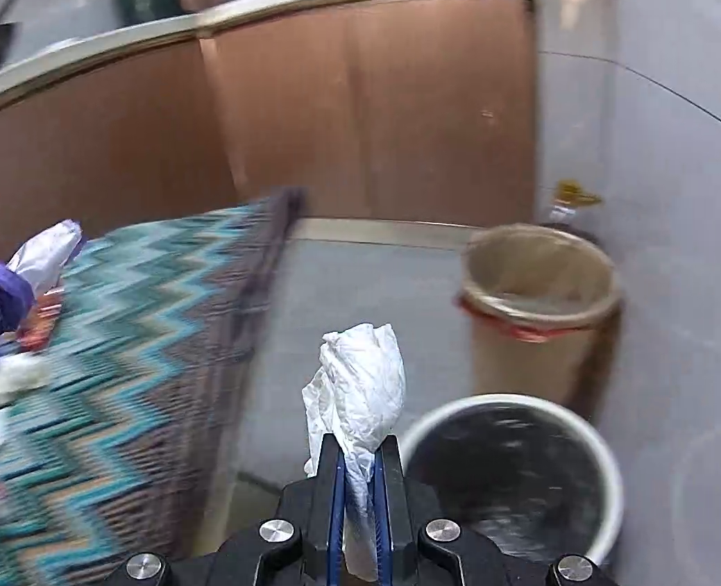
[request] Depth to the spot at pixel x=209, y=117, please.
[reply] Somewhere near 116.6 cm.
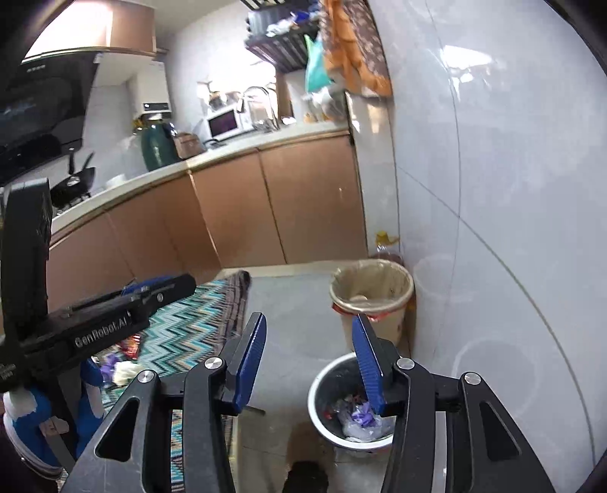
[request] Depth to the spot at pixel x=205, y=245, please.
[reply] Somewhere near 130.2 cm.
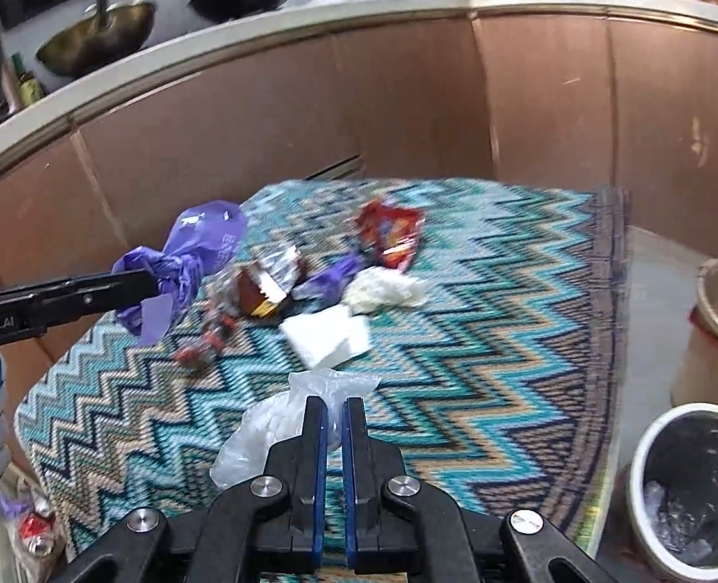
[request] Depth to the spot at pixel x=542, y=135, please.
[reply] Somewhere near 111.5 cm.
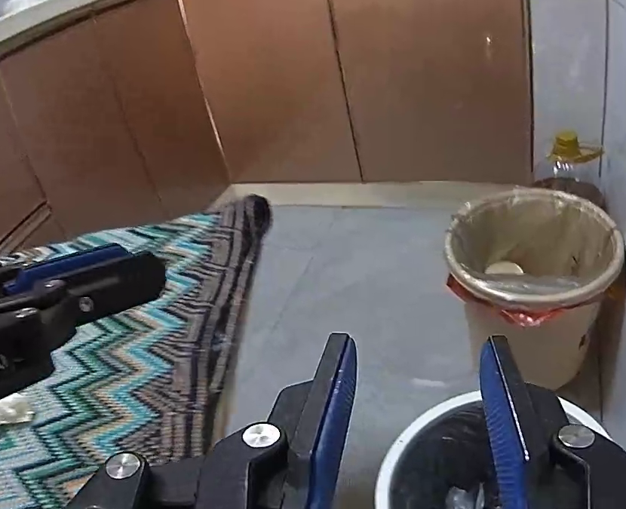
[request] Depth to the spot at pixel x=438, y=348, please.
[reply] Somewhere near 87.4 cm.
